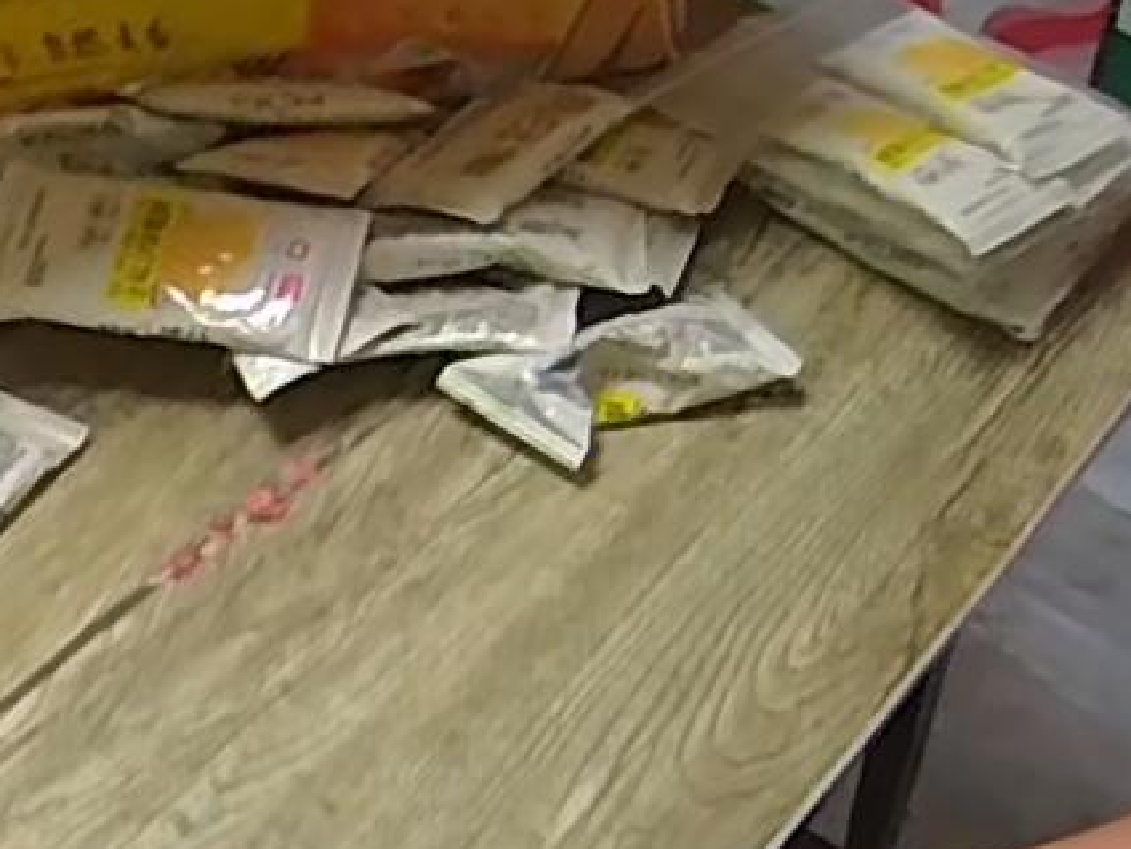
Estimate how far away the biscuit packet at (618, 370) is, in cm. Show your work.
Edge pixels: (488, 423), (784, 342)
Physical span ≈ 12.0 cm
Span in the image = √((784 − 488)² + (423 − 342)²) = 307 px
Focal length ≈ 1530 px
Distance = focal length × physical span / span in the image = 1530 × 12.0 / 307 = 59.8 cm
